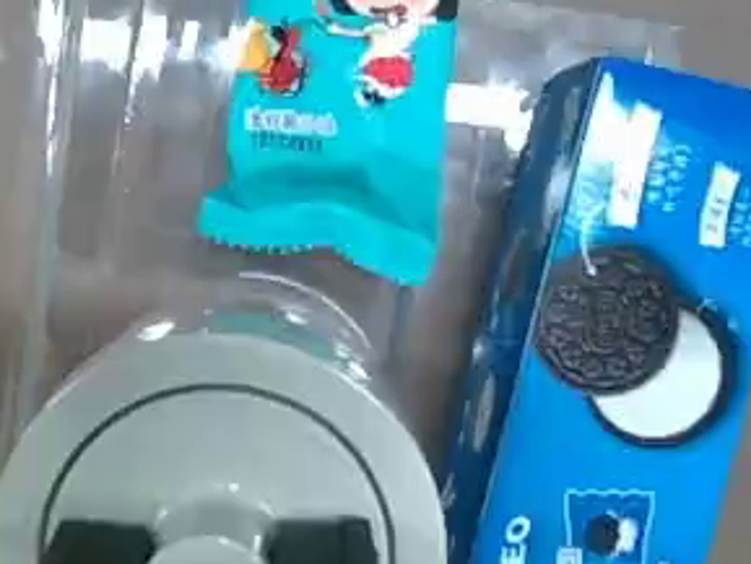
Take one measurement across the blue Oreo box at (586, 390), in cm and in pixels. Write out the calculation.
Physical span ≈ 7.6 cm
Endpoints: (471, 361), (738, 430)
Apparent span = √((738 - 471)² + (430 - 361)²) = 276 px
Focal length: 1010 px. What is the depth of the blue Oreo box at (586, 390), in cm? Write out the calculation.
Depth = focal length × physical span / apparent span = 1010 × 7.6 / 276 = 27.8 cm
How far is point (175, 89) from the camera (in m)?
0.337
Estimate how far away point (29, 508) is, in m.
0.171
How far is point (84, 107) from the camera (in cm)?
33.7
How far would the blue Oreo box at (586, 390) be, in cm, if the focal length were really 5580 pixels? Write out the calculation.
Depth = focal length × physical span / apparent span = 5580 × 7.6 / 276 = 153.7 cm
